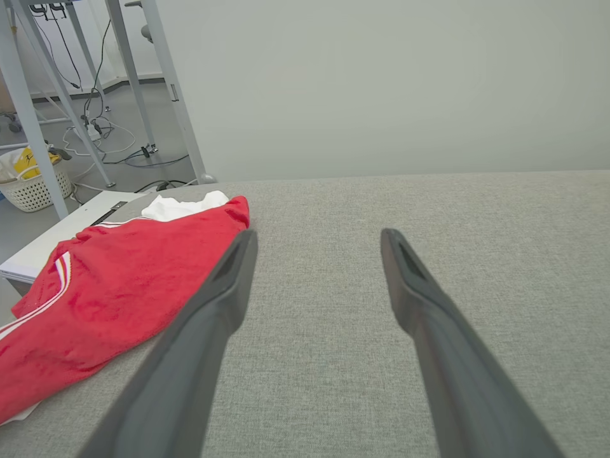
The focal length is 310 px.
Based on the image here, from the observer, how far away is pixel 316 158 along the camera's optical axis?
69.4cm

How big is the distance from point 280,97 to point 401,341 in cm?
53.2

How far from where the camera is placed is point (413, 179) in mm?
442

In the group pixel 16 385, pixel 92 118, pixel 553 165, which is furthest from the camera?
pixel 92 118

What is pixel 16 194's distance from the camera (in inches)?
44.48

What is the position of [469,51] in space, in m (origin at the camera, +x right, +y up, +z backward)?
(0.288, 0.312, -0.523)

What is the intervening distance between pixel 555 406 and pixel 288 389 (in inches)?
6.87

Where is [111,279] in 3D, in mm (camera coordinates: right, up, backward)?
(-160, -42, -256)

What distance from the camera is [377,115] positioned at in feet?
2.020

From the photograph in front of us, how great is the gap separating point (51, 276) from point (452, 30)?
66.0 cm

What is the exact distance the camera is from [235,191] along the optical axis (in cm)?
45.6

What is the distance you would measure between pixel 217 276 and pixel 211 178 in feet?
2.368

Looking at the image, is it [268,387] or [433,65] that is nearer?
[268,387]

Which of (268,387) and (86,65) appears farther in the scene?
(86,65)

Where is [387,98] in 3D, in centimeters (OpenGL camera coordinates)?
(16.1, 25.3, -59.2)

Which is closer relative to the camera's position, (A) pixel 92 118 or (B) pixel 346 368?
(B) pixel 346 368

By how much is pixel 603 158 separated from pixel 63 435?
0.927 meters

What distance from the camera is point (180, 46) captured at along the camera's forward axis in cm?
57.8

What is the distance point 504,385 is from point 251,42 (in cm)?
63.9

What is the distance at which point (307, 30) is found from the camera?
53.6 cm

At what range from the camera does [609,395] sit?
0.194 metres

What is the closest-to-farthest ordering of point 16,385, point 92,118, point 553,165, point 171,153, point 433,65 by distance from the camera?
point 16,385
point 433,65
point 553,165
point 171,153
point 92,118

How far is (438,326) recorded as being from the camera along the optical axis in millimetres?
71
